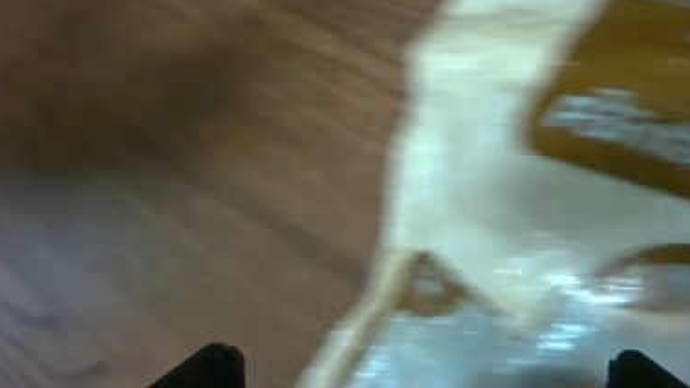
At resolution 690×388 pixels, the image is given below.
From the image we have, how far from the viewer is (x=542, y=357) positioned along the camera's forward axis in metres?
0.161

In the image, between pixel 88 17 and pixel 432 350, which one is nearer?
pixel 432 350

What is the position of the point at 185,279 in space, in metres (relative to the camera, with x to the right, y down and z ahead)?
(-0.061, 0.033, 0.245)

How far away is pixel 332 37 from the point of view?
0.726ft

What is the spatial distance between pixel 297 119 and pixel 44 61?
0.487 feet

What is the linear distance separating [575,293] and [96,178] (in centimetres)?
21.0

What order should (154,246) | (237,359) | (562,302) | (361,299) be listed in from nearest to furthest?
(237,359)
(562,302)
(361,299)
(154,246)

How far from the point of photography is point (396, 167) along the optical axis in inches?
8.03

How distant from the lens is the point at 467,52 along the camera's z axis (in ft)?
0.630

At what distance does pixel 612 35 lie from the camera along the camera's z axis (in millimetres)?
164

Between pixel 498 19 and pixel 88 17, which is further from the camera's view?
pixel 88 17

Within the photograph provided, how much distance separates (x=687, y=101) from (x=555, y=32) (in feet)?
0.159

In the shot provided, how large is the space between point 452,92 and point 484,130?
0.019m

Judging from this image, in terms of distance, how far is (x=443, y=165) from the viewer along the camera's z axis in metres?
0.191

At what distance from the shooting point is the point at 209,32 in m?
0.251

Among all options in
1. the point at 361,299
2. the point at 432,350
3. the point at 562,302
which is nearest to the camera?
the point at 562,302

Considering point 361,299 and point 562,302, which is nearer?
point 562,302

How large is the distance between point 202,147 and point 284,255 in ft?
0.193

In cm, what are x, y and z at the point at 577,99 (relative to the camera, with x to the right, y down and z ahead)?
(6.5, -2.6, 15.7)

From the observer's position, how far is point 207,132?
0.246 meters

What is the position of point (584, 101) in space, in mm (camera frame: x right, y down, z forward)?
(66, -25, 156)

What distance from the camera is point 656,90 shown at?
148 millimetres

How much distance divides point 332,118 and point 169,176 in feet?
0.256
